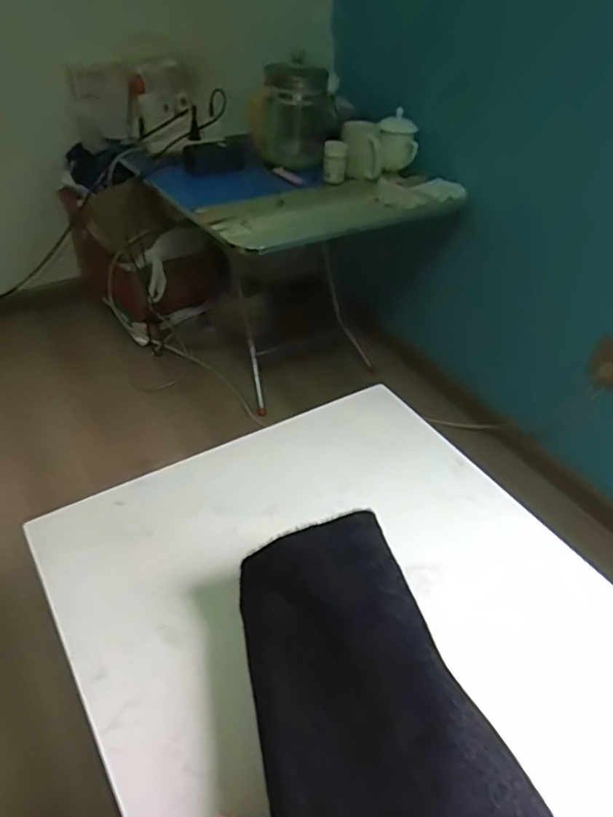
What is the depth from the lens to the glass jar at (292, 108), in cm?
122.7
